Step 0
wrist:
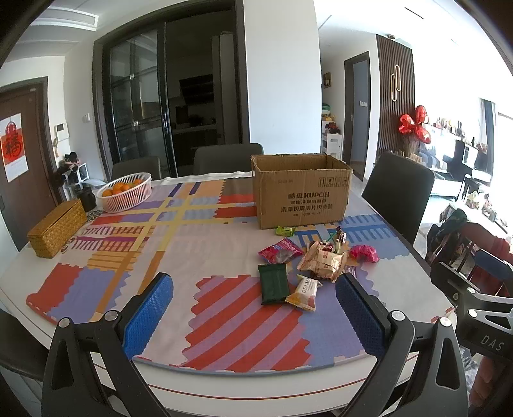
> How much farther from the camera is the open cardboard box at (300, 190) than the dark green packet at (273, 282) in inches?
4.1
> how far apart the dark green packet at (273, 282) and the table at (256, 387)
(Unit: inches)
7.2
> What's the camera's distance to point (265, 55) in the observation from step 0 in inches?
45.1
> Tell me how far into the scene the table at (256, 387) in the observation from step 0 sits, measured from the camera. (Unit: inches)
7.1
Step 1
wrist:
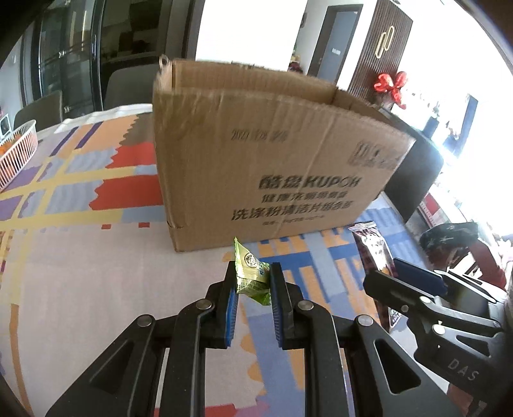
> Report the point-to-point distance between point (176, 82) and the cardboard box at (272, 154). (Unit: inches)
6.1
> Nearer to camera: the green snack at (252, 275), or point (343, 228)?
green snack at (252, 275)
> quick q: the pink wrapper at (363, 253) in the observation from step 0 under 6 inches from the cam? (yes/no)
No.
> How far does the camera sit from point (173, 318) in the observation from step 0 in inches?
10.8
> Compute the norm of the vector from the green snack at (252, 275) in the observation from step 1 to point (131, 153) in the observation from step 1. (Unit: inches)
11.7
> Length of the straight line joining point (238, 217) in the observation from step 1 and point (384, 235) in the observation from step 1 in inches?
9.5
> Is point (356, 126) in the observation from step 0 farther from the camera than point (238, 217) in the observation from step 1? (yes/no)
Yes.
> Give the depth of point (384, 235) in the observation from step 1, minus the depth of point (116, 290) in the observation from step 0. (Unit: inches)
-2.2
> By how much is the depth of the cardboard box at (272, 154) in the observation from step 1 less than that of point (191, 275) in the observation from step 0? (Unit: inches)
9.6
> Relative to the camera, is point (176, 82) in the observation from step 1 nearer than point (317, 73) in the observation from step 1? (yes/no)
Yes.
